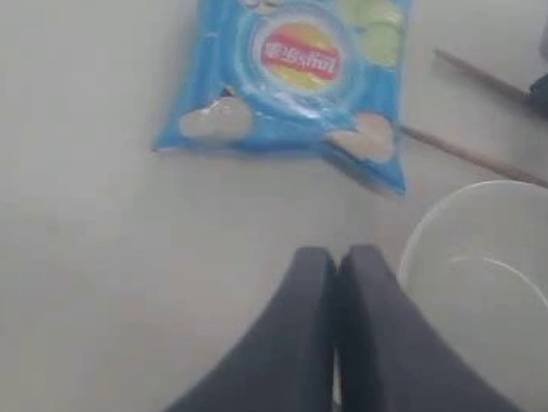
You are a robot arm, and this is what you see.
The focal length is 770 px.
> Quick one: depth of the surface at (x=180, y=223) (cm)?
Looks like 37.9 cm.
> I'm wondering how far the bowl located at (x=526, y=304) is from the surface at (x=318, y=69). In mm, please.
About 158 mm, straight-line.
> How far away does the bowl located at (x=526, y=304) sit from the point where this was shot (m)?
Looks like 0.388 m.
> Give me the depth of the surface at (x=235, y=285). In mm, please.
373 mm.
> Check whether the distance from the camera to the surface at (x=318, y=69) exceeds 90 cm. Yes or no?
No.
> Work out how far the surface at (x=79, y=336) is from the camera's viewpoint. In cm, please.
Somewhere near 35.5 cm.
